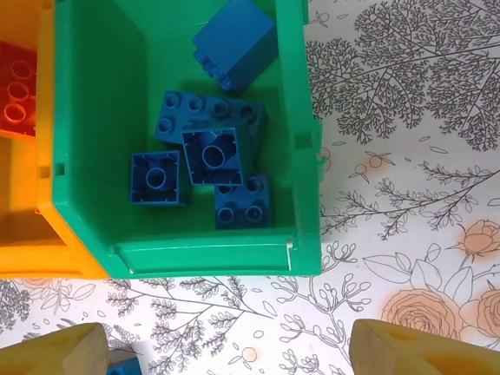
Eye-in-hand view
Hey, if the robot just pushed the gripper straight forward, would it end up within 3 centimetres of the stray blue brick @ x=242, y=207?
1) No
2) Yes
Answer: 2) Yes
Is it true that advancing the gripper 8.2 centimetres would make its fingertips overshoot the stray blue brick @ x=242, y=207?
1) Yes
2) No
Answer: 2) No
